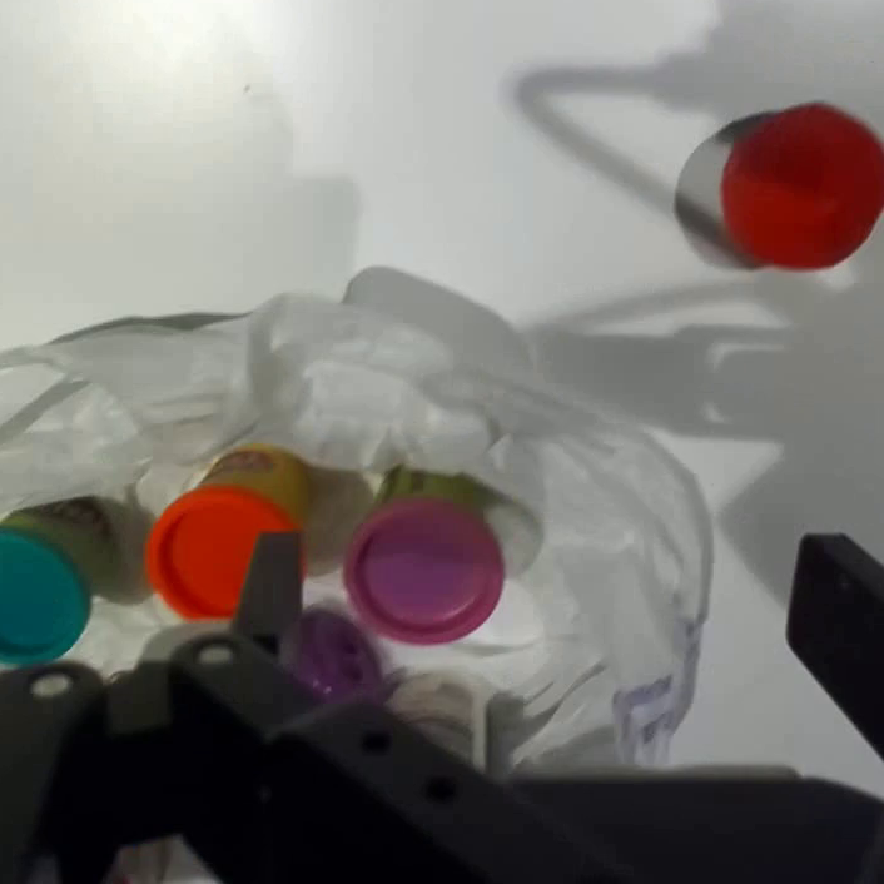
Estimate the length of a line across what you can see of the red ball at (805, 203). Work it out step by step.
Physical size: about 4.5 cm
Opposite edges: (805, 104), (805, 268)
Size in pixels = 268 - 104 = 164 px
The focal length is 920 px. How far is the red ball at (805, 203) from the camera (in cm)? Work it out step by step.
Distance from the camera = focal length * physical size / size in pixels = 920 * 4.5 / 164 = 25.2 cm
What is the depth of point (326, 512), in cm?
33.9
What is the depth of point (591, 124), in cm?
28.2
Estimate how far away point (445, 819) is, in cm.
8.1
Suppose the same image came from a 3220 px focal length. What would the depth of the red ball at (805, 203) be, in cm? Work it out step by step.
Distance from the camera = focal length * physical size / size in pixels = 3220 * 4.5 / 164 = 88.4 cm
